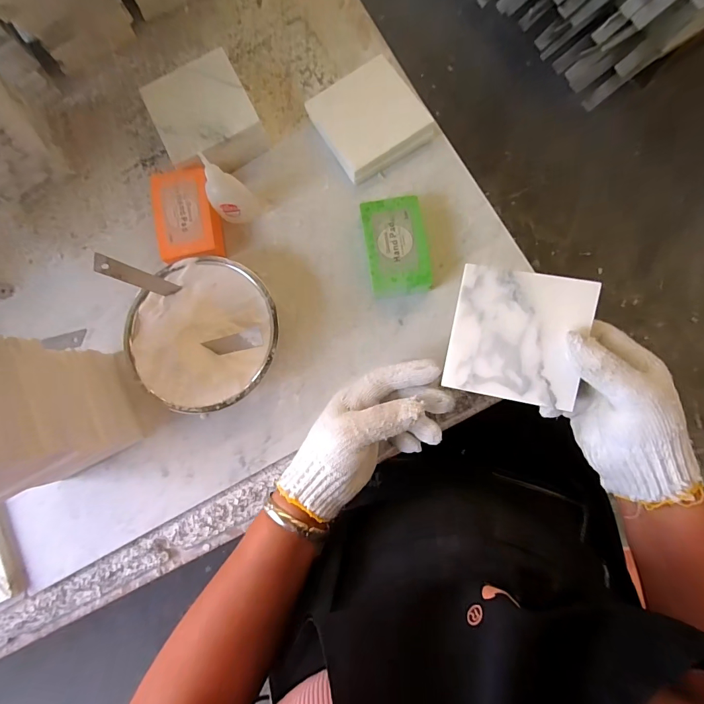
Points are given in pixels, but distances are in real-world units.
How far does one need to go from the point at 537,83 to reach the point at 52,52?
4.226 ft

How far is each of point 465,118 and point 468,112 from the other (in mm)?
21

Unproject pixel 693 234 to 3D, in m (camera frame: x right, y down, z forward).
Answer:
(1.064, -0.365, 1.211)

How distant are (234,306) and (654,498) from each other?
0.380m

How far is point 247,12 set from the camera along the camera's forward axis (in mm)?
477

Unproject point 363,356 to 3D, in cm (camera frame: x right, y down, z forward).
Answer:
(1.2, 0.5, 39.9)

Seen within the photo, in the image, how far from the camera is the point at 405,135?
0.413 meters

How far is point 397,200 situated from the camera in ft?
1.281

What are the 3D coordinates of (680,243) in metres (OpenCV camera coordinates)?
(1.029, -0.341, 1.219)

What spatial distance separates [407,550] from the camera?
31.8 centimetres

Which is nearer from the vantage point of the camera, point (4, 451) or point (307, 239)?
point (4, 451)

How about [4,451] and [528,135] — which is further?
[528,135]

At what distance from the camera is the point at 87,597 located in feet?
1.330

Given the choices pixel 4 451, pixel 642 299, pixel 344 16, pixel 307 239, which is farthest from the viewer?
pixel 642 299

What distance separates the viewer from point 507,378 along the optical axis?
0.308 metres

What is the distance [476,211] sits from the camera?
40.9cm

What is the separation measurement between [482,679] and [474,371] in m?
0.195

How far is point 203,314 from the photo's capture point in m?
0.390

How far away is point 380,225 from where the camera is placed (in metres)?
0.383

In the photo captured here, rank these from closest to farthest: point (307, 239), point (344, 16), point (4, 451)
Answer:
point (4, 451)
point (307, 239)
point (344, 16)

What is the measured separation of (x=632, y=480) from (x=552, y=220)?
117.9 cm

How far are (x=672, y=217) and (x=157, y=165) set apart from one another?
1499mm

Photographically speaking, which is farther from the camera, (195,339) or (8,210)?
(8,210)
